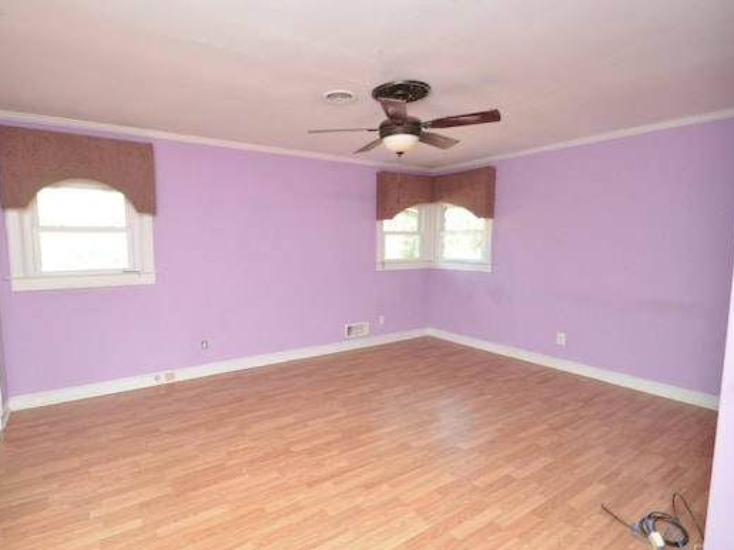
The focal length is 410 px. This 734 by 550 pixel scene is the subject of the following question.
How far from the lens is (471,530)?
2002mm

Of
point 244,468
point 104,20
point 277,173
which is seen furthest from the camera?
point 277,173

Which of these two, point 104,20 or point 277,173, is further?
point 277,173

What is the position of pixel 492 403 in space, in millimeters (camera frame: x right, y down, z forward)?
(1055, 1101, 3552)

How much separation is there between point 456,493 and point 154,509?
1619 mm

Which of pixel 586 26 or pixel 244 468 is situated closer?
pixel 586 26

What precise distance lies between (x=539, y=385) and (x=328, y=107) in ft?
10.4

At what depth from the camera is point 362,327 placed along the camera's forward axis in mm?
5270

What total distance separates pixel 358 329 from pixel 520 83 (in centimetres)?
339

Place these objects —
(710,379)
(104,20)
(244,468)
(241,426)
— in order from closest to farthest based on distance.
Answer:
(104,20)
(244,468)
(241,426)
(710,379)

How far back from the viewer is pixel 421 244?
5.85 m

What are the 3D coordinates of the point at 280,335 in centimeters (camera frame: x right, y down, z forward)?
(-100, 69, 457)

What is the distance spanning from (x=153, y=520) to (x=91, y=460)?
85 cm

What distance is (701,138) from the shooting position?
3518 mm

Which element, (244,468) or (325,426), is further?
(325,426)

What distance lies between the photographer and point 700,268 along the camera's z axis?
11.7 ft

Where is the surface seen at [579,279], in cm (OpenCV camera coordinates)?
(215, 5, 435)

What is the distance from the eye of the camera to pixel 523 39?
6.80 ft

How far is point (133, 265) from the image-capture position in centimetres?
364

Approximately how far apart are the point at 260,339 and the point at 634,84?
12.6 feet

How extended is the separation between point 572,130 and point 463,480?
3.17 meters

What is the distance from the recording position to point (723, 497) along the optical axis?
1619 millimetres

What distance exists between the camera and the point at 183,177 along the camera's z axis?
3809 mm
